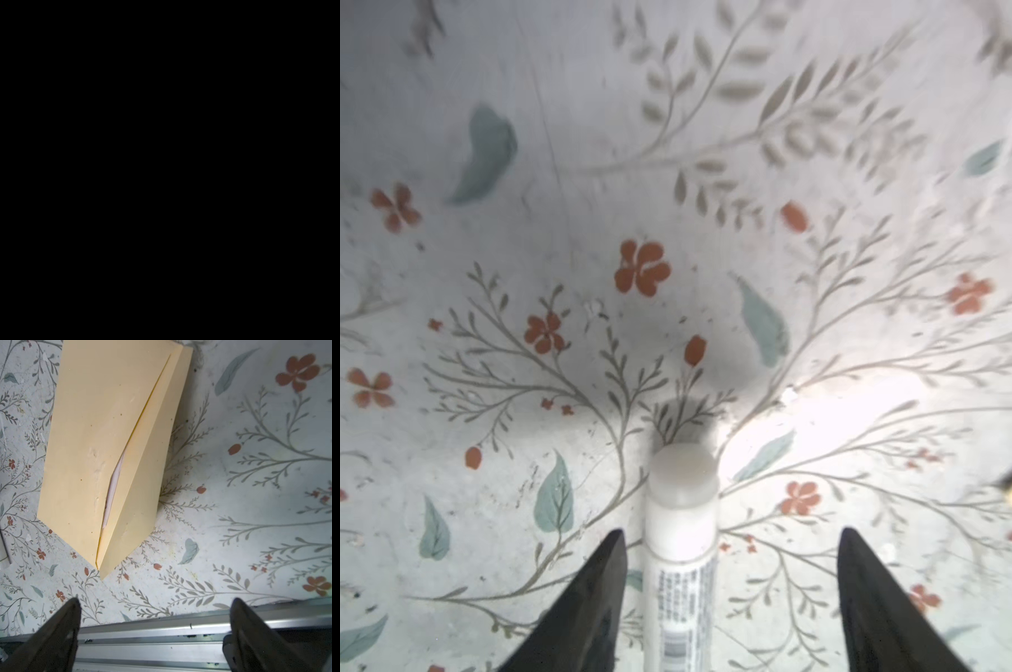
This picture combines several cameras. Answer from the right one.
Seen from the wrist camera, the tube at (680, 524) is offset from the fingertips by 14 mm to the left.
